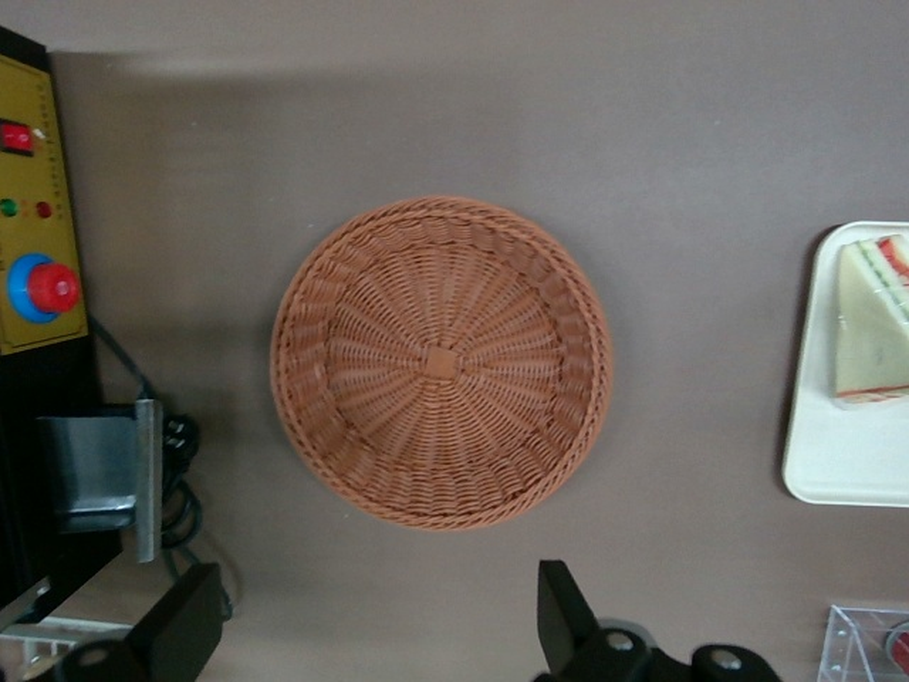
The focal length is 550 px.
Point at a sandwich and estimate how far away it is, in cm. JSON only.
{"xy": [869, 320], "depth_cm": 49.1}
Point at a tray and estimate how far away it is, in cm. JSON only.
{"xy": [854, 455], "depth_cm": 52.1}
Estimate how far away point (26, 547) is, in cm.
45.1
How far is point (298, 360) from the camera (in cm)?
49.0
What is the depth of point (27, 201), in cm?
44.9
